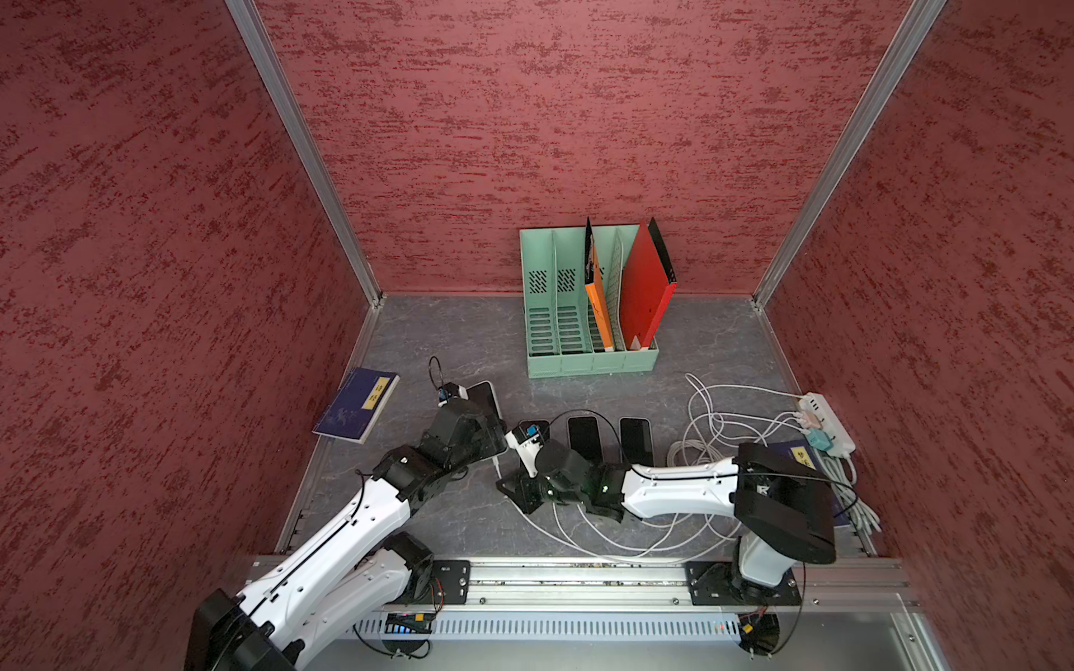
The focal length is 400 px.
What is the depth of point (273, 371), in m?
0.818
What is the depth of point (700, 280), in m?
1.229
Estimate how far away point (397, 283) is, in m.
1.244
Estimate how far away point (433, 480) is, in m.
0.553
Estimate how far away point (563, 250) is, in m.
1.043
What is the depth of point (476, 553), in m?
0.791
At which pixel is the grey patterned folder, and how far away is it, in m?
(617, 252), 1.049 m
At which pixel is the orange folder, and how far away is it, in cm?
(593, 282), 82.9 cm
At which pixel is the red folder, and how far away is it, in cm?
(645, 308), 92.5 cm
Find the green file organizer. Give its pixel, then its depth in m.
(564, 339), 1.128 m
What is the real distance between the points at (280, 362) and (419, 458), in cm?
47.6
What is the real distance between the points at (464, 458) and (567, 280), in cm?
63.1
